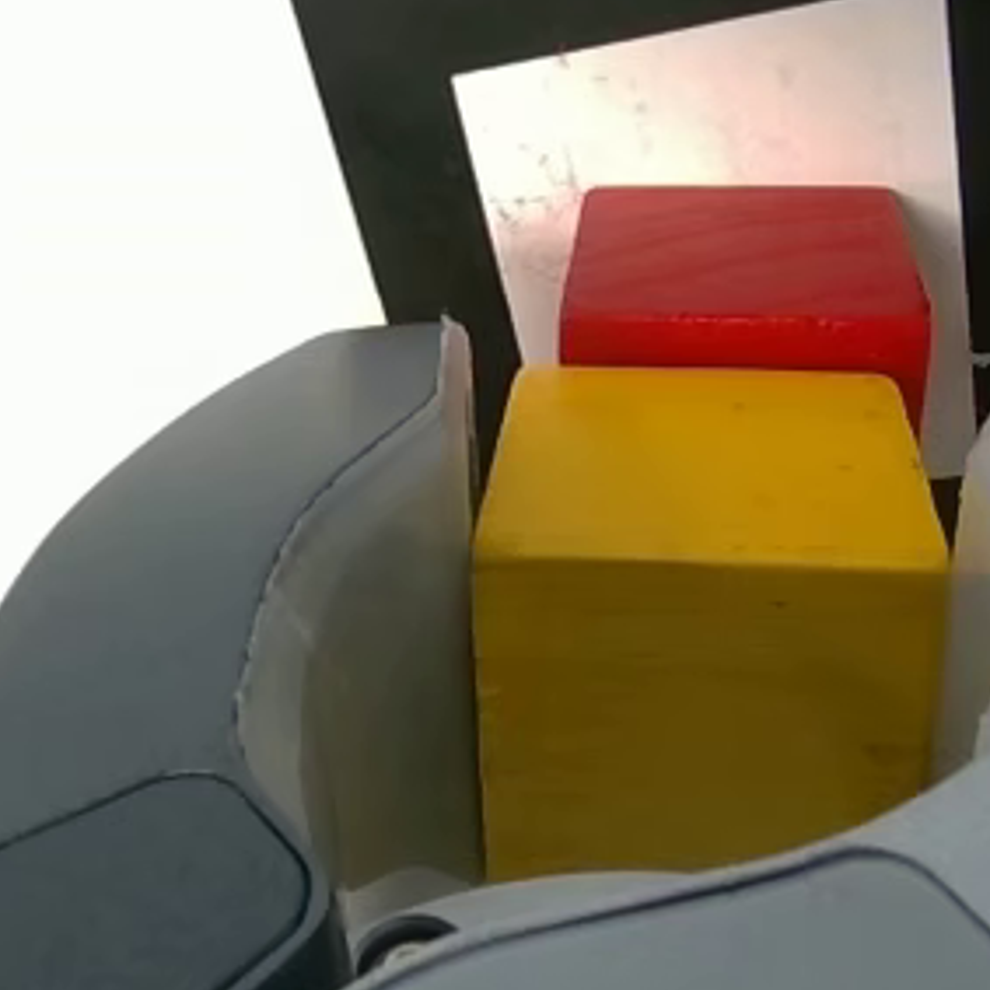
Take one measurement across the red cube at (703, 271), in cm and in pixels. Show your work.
Physical span ≈ 4.3 cm
Endpoints: (570, 246), (931, 315)
Span in the image = √((931 - 570)² + (315 - 246)²) = 368 px
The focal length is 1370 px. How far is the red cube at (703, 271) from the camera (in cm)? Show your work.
Depth = focal length × physical span / span in the image = 1370 × 4.3 / 368 = 16.0 cm
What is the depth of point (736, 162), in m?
0.178
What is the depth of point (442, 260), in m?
0.192
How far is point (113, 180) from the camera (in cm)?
19.4
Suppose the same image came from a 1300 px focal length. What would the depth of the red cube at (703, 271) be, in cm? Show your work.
Depth = focal length × physical span / span in the image = 1300 × 4.3 / 368 = 15.2 cm
